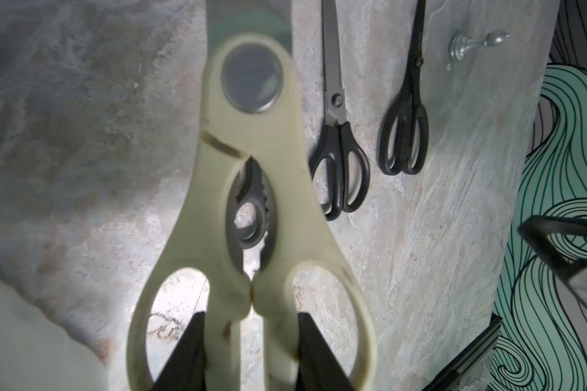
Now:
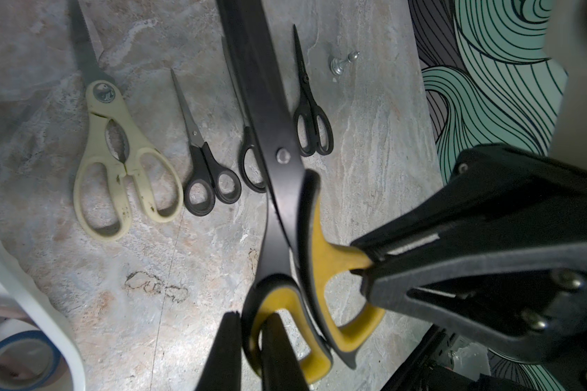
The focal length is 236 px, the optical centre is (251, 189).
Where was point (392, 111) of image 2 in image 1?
[496, 121]
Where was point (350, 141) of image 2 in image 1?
[439, 156]
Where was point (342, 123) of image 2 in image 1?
[437, 131]
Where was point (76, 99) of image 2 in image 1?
[84, 46]
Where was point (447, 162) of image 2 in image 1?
[525, 190]
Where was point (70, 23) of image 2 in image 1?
out of view
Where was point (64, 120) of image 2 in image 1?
[63, 82]
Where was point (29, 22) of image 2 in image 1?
out of view
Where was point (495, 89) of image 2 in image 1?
out of view
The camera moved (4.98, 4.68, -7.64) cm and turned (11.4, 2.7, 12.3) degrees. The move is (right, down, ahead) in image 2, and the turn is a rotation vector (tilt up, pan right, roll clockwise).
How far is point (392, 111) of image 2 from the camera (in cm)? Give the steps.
Match in image 1: (496, 121)
Lens distortion: small
Without the rotation = (496, 121) rotated by (-11.4, -2.7, -12.3) degrees = (449, 127)
Parallax in x = 449 − 392 = 57 px
Pixels from centre = 449 − 251 = 198 px
Depth = (focal length × move right − pixels from centre × move ahead) ÷ parallax = (236 × 4.98 − 198 × (-7.64)) ÷ 57 = (1175.28 − (-1512.72)) ÷ 57 = 2688 ÷ 57 = 47.2 cm
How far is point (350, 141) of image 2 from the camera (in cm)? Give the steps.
Match in image 1: (439, 156)
Lens distortion: small
Without the rotation = (439, 156) rotated by (-11.4, -2.7, -12.3) degrees = (412, 167)
Parallax in x = 412 − 350 = 62 px
Pixels from centre = 412 − 251 = 161 px
Depth = (focal length × move right − pixels from centre × move ahead) ÷ parallax = (236 × 4.98 − 161 × (-7.64)) ÷ 62 = (1175.28 − (-1230.04)) ÷ 62 = 2405.32 ÷ 62 = 38.8 cm
